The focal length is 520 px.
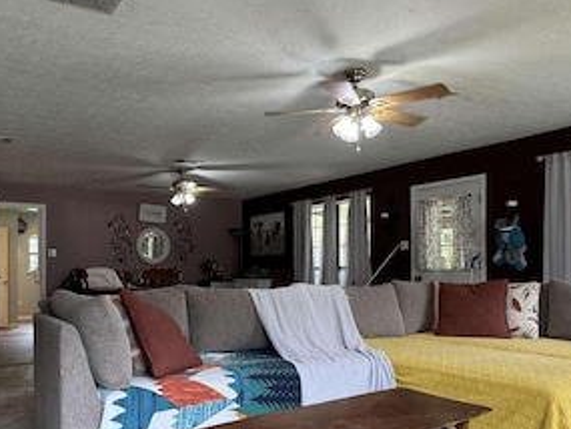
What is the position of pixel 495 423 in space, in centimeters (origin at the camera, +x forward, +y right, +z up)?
(270, 104, -107)

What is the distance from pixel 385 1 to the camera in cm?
276

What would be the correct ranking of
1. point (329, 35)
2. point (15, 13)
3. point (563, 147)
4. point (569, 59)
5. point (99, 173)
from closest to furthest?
point (15, 13) < point (329, 35) < point (569, 59) < point (563, 147) < point (99, 173)

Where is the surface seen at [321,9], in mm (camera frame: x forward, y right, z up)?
(2799, 151, 1015)

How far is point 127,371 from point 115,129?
2978mm

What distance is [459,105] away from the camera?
4.59 meters

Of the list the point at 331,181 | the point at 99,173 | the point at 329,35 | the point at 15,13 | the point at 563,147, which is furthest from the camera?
the point at 331,181

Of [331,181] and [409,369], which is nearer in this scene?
[409,369]

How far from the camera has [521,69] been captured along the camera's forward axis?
3.82 m

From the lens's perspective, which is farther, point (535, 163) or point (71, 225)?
point (71, 225)

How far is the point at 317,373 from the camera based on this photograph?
9.73ft

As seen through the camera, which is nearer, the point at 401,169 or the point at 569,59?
the point at 569,59

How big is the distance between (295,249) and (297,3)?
621 centimetres

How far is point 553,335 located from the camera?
4137 mm

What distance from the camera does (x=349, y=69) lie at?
3.59 meters

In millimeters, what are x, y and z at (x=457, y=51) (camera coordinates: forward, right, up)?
(3446, 1000, 959)

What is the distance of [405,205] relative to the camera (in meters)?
7.05

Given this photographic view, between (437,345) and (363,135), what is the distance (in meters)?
1.53

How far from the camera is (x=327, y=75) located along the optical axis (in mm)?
3710

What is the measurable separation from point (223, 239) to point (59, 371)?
746cm

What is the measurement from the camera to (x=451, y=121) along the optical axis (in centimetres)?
508

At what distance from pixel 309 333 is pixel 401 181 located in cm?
413

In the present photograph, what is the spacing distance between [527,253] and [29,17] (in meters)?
5.12
